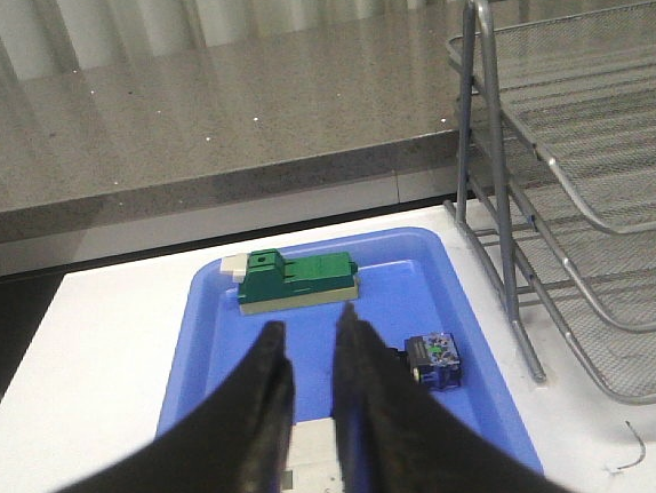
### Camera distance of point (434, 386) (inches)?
17.5 inches.

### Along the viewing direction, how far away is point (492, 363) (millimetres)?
427 millimetres.

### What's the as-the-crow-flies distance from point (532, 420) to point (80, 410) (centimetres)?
37.4 centimetres.

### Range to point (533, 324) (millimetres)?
497 millimetres.

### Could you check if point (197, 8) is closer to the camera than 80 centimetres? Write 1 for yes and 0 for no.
0

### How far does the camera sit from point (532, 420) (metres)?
0.417 metres.

